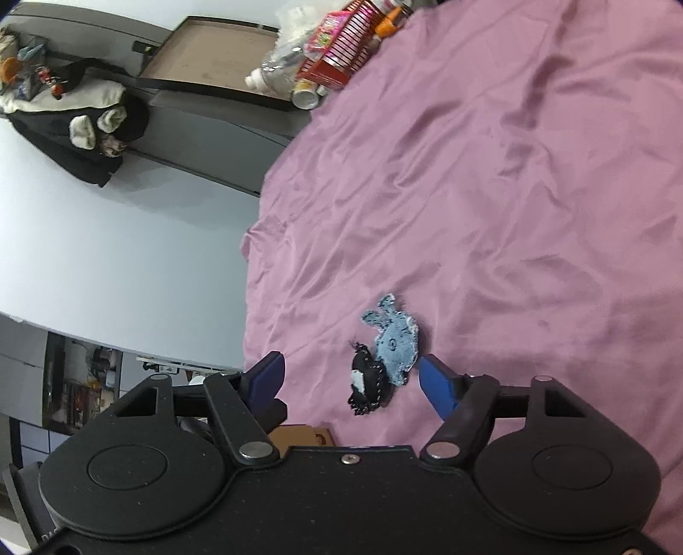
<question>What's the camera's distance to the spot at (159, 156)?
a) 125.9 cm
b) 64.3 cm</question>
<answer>a) 125.9 cm</answer>
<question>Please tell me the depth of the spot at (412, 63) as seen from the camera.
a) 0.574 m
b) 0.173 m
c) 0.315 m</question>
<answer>c) 0.315 m</answer>
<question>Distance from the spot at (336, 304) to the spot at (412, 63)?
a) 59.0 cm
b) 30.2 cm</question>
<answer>b) 30.2 cm</answer>
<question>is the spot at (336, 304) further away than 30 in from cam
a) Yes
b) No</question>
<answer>b) No</answer>
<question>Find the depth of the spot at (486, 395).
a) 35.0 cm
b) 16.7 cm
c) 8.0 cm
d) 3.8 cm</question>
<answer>c) 8.0 cm</answer>
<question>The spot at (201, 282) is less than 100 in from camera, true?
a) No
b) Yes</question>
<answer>b) Yes</answer>
